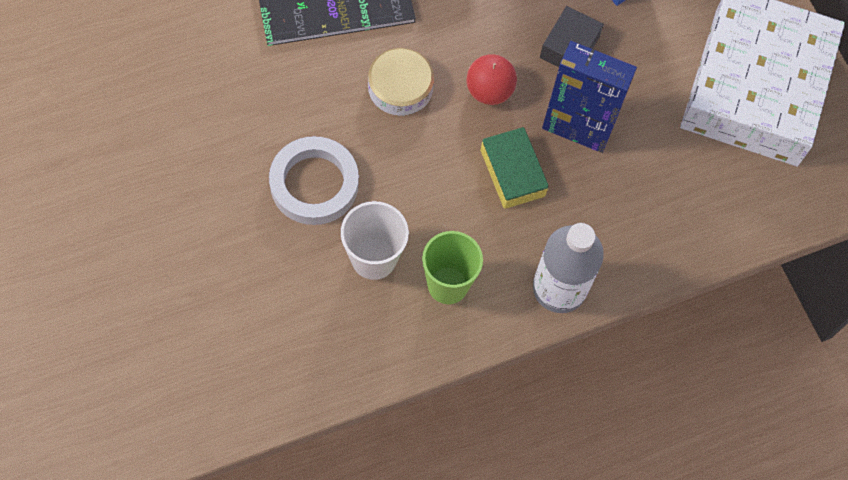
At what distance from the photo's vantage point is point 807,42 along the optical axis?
5.479ft

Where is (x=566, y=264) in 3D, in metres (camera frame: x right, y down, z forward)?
(0.162, 0.028, 1.461)

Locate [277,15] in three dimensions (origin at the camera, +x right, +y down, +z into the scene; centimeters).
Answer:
(-19.4, -29.8, 170.8)

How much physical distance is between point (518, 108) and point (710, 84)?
24.7 cm

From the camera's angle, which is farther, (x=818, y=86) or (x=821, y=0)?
(x=821, y=0)

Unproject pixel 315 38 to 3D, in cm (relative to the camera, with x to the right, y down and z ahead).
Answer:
(-14.4, -26.8, 170.9)

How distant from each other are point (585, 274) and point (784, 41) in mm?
457

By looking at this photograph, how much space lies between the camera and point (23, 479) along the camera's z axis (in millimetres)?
1475

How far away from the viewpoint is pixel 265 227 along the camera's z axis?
1.605 meters

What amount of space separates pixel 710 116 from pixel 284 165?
542 millimetres

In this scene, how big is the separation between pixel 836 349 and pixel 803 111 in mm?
779

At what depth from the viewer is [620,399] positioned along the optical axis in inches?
87.64

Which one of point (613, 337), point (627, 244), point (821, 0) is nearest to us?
point (627, 244)

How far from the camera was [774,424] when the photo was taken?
7.289 feet

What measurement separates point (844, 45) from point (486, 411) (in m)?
0.836

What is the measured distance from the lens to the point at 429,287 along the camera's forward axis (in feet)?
5.090

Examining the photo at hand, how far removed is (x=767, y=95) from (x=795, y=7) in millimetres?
141

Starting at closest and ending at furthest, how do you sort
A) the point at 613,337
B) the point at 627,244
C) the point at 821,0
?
the point at 627,244, the point at 821,0, the point at 613,337

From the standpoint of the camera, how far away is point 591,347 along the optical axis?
7.412 feet

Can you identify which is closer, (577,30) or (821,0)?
(577,30)

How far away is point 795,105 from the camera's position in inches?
64.34

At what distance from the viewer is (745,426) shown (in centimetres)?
221.8
